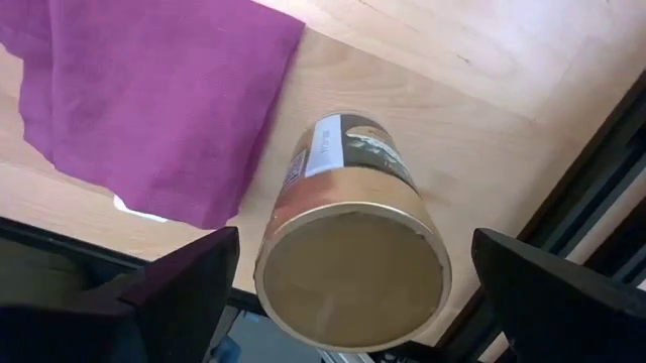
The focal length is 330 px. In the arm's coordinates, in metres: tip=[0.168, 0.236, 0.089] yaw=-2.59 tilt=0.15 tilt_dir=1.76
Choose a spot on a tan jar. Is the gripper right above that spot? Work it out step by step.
Tan jar: at (348, 238)
Going straight down, the gripper lands at: (356, 238)
Offset right in the image ~ -0.003 m
Offset up in the image ~ 0.012 m
Image right, in the arm's axes = (cos(yaw), sin(yaw)) = (cos(-2.59), sin(-2.59)) = (-0.852, -0.524)
Image up, in the arm's axes = (-sin(yaw), cos(yaw)) = (0.524, -0.852)
Move = offset right * image right + offset up * image up = -0.003 * (-0.852, -0.524) + 0.012 * (0.524, -0.852) = (0.009, -0.009) m
Goal = tip + move = (0.168, 0.236) + (0.009, -0.009) = (0.177, 0.227) m
Distance to move = sqrt(0.009**2 + (-0.009)**2) = 0.013 m
Lined up (within 0.02 m)? 0.013 < 0.02, so yes
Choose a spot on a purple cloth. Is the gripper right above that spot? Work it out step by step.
Purple cloth: at (151, 96)
Going straight down, the gripper lands at: (356, 238)
Offset right in the image ~ -0.097 m
Offset up in the image ~ 0.030 m
Image right, in the arm's axes = (cos(yaw), sin(yaw)) = (cos(-2.59), sin(-2.59)) = (-0.852, -0.524)
Image up, in the arm's axes = (-sin(yaw), cos(yaw)) = (0.524, -0.852)
Move = offset right * image right + offset up * image up = -0.097 * (-0.852, -0.524) + 0.030 * (0.524, -0.852) = (0.098, 0.025) m
Goal = tip + move = (0.168, 0.236) + (0.098, 0.025) = (0.266, 0.261) m
Distance to move = sqrt(0.098**2 + 0.025**2) = 0.101 m
Lined up (within 0.02 m)? 0.101 >= 0.02, so no
